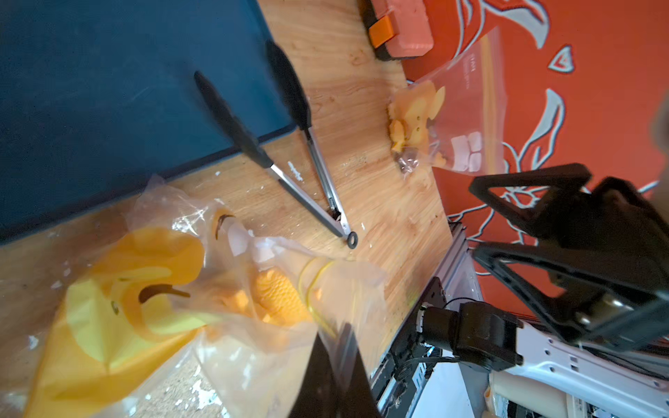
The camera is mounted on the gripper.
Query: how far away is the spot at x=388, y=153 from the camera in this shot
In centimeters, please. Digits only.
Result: 44.9
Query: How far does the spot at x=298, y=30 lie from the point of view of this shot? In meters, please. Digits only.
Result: 0.330
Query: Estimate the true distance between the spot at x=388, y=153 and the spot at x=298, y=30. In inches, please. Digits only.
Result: 9.4
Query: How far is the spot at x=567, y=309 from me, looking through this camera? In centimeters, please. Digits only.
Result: 15.4
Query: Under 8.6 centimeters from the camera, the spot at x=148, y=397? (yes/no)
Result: no
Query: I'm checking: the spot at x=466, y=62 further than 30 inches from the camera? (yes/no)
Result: no
